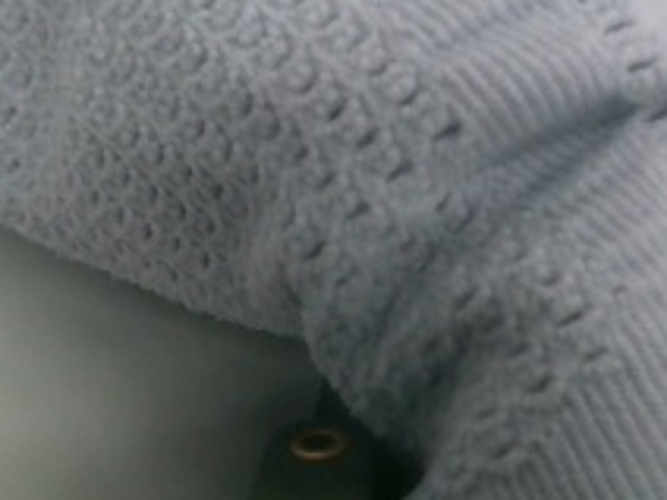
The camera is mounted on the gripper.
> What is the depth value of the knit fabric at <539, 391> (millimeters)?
63
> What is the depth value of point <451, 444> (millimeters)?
68
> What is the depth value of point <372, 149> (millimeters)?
71
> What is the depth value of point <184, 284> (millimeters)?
86
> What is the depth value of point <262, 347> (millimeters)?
124
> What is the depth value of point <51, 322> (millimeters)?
108
